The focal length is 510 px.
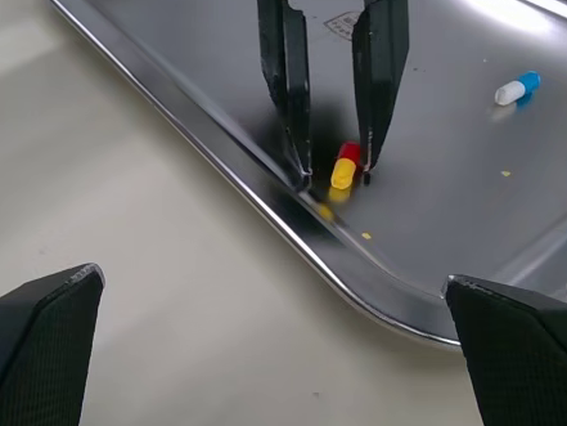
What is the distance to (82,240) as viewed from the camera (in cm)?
16.1

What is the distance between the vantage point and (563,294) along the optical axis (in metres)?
0.14

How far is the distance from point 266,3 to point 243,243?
0.266ft

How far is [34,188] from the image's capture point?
0.18 meters

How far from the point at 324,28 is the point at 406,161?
8.8cm

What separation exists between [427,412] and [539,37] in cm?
18.6

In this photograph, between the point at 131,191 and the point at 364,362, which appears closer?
the point at 364,362

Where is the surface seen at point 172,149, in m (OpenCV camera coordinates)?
(-0.042, -0.023, 0.187)

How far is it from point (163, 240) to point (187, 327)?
0.110ft

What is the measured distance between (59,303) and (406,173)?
0.449 ft

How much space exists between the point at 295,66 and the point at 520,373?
12.6 centimetres

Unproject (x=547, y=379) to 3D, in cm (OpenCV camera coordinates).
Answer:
(3.7, 2.4, 7.2)

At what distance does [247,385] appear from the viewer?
0.431 feet

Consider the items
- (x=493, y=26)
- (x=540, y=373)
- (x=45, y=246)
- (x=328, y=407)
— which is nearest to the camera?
(x=540, y=373)

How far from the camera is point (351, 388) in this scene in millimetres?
132

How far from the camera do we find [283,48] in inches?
6.84

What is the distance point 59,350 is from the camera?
0.241 ft

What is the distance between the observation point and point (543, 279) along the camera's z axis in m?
0.14

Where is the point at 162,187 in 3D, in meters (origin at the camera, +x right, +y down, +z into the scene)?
(-0.043, -0.009, 0.176)

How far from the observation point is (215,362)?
5.32 inches

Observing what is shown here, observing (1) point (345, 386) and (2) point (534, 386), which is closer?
(2) point (534, 386)

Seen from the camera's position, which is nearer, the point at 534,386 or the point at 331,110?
the point at 534,386

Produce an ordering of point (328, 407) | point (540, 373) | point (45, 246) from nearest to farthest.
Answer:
point (540, 373) < point (328, 407) < point (45, 246)
